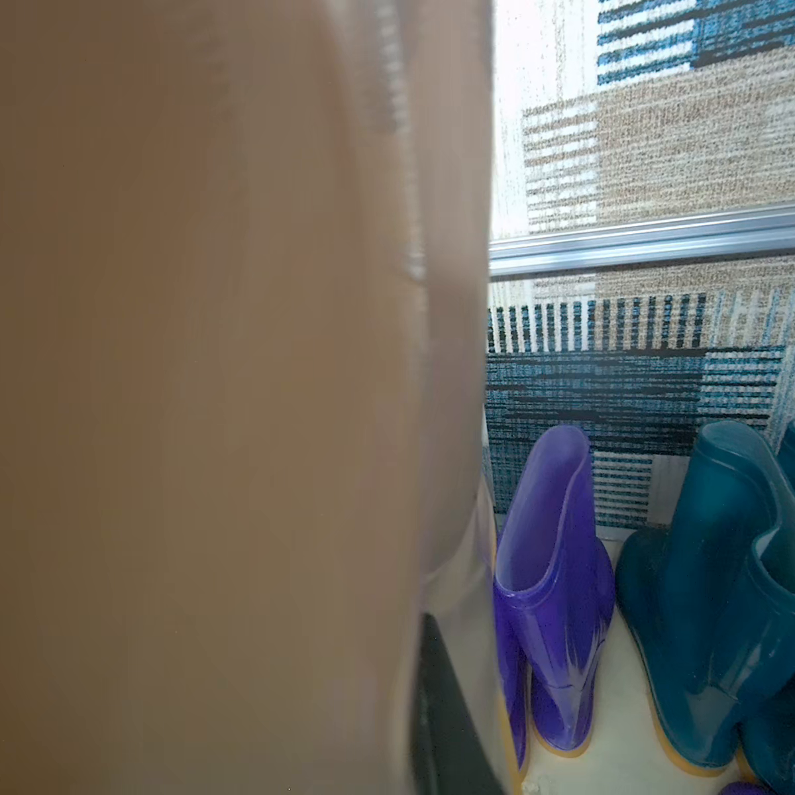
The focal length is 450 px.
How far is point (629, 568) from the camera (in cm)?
52.8
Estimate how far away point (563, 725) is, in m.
0.402
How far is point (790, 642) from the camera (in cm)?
27.1
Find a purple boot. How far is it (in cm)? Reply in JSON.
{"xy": [554, 572], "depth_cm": 30.0}
